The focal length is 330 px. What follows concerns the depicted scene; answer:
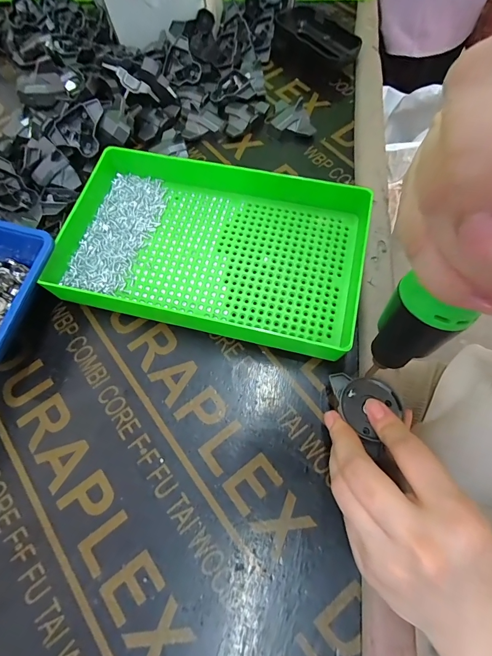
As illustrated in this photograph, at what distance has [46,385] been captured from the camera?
0.859 feet

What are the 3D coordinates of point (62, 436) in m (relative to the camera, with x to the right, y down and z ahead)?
(-0.137, 0.081, 0.246)

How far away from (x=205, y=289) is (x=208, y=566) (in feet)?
0.647

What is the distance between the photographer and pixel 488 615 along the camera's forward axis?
0.159 meters

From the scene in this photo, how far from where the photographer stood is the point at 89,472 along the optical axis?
23.7 cm

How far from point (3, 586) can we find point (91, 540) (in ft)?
0.194

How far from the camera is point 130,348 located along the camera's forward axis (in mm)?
272

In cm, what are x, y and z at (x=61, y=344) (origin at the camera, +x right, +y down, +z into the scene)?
(-15.4, 1.4, 27.5)

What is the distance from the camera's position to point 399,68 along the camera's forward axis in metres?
0.686

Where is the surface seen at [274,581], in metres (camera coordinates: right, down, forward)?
(0.018, 0.161, 0.209)

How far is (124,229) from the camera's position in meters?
0.295

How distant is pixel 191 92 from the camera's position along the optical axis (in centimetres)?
36.7

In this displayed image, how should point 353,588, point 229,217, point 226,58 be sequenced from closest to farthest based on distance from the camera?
point 353,588, point 229,217, point 226,58

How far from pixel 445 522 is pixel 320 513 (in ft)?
0.287

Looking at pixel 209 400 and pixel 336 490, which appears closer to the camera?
pixel 336 490

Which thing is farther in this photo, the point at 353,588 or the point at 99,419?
the point at 99,419

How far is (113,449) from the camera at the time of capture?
0.792ft

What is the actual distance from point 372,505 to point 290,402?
9.4 cm

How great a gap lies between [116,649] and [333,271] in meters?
0.296

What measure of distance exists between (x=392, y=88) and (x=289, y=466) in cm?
76.7

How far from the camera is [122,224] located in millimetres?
297

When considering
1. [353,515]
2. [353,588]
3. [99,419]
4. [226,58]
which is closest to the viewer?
[353,515]
